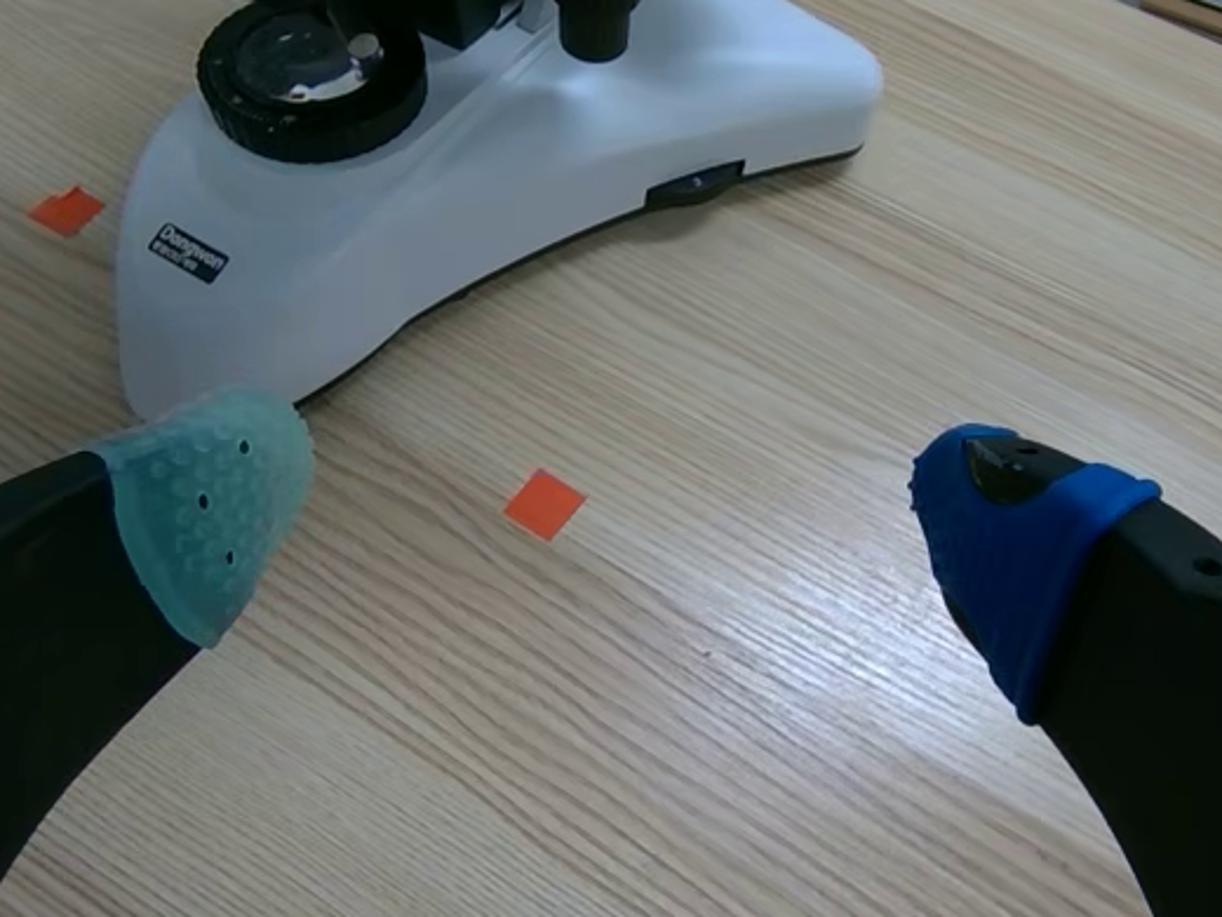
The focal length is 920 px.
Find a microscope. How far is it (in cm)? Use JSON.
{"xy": [473, 69], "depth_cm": 29.0}
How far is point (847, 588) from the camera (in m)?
0.297
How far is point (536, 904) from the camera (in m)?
0.244
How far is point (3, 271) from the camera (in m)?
0.322
